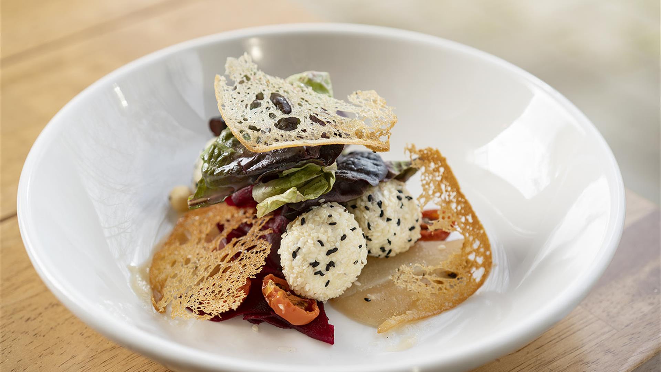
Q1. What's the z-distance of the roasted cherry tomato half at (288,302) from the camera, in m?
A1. 0.326 m from the camera.

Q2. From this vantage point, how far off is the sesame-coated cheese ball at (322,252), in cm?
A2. I'd say 32.8 cm.

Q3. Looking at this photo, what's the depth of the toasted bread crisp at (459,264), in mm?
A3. About 352 mm from the camera.

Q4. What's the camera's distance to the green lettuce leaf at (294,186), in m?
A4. I'd estimate 0.332 m.

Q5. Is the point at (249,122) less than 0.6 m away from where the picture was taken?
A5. yes

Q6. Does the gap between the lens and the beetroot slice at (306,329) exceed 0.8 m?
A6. no

